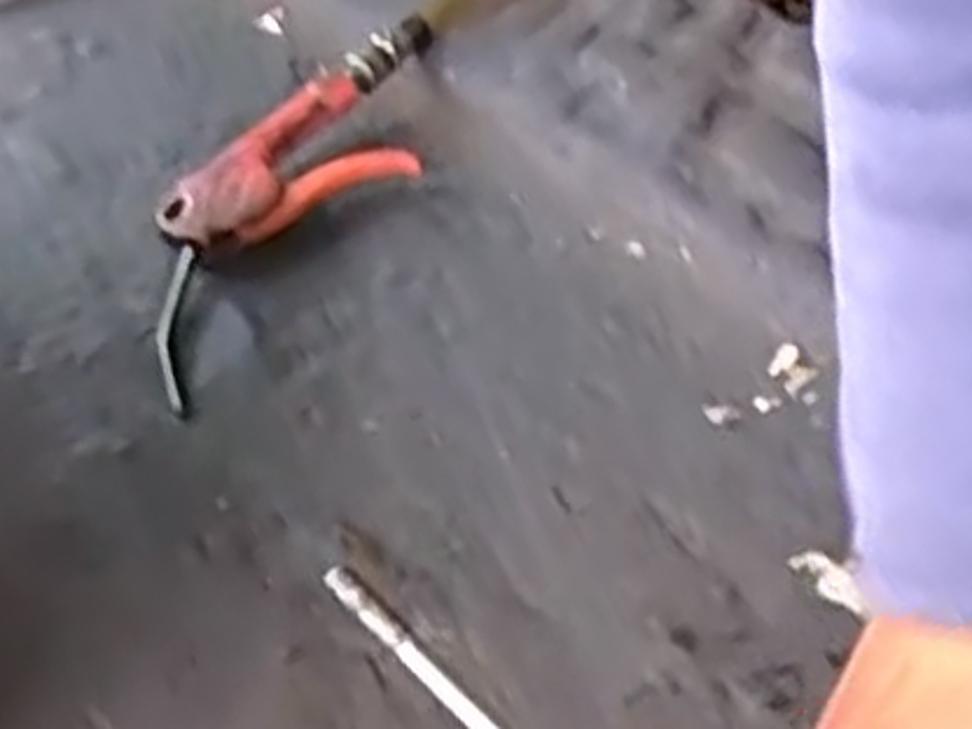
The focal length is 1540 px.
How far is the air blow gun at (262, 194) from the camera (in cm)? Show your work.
Edges: (433, 36), (155, 329)
True size ≈ 20.2 cm
Size in pixels = √((433 - 155)² + (329 - 36)²) = 404 px
Distance = focal length · true size / size in pixels = 1540 · 20.2 / 404 = 77.0 cm
